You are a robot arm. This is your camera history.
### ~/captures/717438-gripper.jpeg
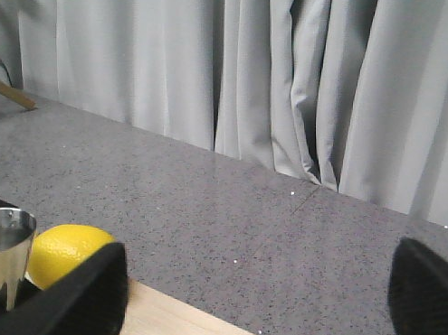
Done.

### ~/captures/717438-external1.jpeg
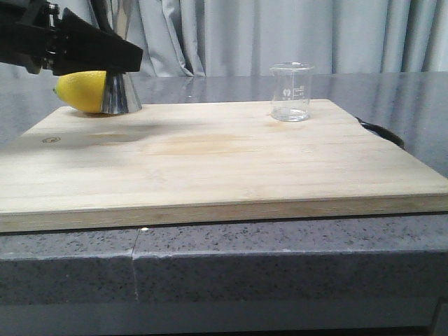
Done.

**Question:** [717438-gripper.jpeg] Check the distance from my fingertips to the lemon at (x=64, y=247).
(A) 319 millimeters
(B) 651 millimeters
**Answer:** A

